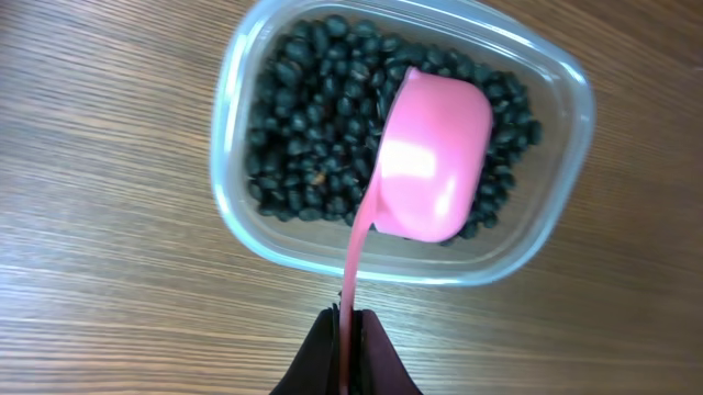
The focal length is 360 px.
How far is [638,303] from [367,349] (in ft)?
1.229

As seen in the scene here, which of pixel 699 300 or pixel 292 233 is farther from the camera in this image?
pixel 699 300

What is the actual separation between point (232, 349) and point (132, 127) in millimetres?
160

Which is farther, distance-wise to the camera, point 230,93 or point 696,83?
point 696,83

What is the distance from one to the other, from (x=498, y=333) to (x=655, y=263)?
0.156 m

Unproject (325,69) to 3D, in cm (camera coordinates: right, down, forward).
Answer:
(-0.9, -5.3, 14.9)

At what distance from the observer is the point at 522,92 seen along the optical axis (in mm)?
171

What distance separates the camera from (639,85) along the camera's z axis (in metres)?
0.246

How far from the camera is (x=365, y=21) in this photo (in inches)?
5.66

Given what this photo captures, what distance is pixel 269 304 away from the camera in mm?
243

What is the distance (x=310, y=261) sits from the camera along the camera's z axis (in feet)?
0.504

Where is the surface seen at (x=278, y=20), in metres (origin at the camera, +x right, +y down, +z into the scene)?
(-0.024, -0.062, 0.124)

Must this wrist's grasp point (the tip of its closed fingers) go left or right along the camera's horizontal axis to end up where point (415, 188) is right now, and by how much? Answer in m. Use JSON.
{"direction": "right", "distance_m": 0.027}

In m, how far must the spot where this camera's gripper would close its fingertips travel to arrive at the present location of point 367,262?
0.071

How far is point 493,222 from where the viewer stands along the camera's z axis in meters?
0.192

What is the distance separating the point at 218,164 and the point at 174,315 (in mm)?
147

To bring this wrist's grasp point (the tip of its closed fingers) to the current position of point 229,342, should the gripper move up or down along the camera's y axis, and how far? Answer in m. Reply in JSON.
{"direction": "down", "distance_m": 0.067}

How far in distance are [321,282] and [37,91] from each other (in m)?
0.189

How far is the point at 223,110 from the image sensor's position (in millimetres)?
128

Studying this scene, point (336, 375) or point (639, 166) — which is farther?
point (639, 166)

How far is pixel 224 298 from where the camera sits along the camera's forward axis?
0.234 metres

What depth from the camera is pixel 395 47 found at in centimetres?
15.3

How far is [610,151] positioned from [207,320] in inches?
12.23

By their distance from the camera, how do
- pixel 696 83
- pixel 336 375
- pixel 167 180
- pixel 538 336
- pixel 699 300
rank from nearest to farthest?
1. pixel 336 375
2. pixel 167 180
3. pixel 696 83
4. pixel 538 336
5. pixel 699 300

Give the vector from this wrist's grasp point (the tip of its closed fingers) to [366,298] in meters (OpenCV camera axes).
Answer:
(0.014, 0.039, 0.164)

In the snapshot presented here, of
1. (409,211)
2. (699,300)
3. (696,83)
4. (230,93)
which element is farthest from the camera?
(699,300)

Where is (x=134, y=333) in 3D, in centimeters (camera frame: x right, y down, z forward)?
(-13.8, 8.8, 22.9)
